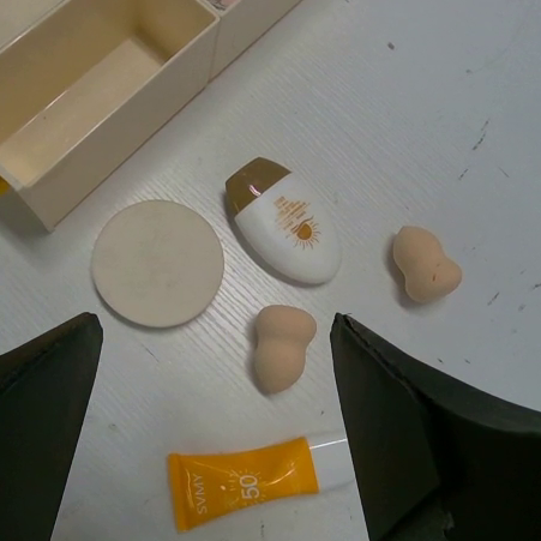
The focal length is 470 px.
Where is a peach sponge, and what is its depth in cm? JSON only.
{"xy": [281, 346], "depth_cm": 29.5}
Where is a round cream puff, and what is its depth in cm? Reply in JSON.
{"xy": [158, 263], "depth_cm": 31.6}
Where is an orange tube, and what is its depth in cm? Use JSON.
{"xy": [241, 488], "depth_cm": 27.8}
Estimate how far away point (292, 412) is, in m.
0.317
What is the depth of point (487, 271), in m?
0.366
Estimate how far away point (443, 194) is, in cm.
37.6
